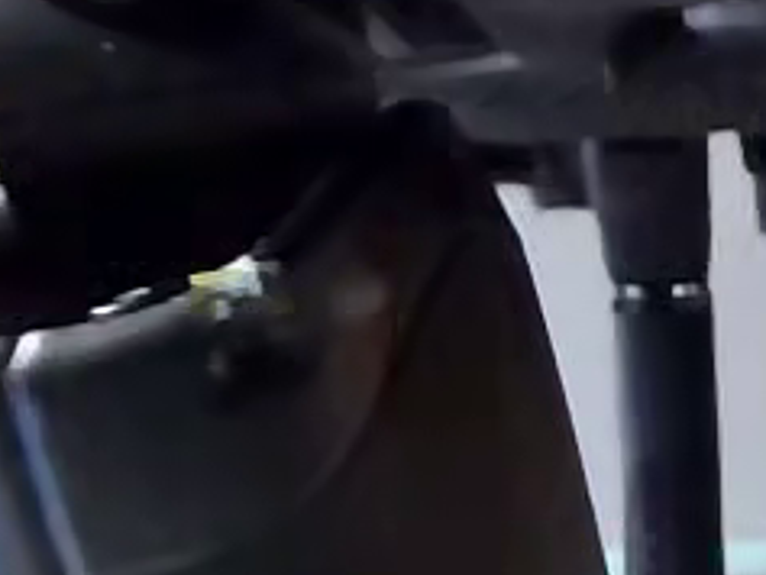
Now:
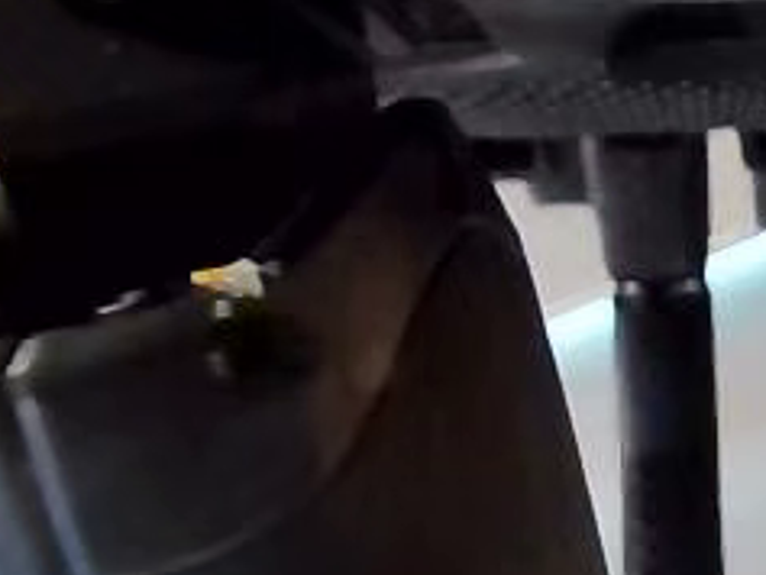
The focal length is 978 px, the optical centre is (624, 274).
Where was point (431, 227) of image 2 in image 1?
on the gripper
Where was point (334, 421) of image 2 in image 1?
on the gripper
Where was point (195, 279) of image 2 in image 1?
on the gripper
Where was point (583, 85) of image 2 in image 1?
on the gripper
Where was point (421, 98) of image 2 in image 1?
on the gripper
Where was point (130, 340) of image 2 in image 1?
on the gripper
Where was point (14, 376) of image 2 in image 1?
on the gripper
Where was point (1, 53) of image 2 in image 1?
on the gripper
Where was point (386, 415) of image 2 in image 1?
on the gripper
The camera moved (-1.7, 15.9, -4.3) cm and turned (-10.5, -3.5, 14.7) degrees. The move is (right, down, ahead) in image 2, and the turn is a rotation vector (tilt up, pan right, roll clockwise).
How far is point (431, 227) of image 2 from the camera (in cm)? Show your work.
Match in image 1: it moves with the camera, so can't triangulate
Estimated depth ≈ 7.2 cm
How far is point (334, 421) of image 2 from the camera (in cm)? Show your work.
Match in image 1: it moves with the camera, so can't triangulate
Estimated depth ≈ 5.8 cm
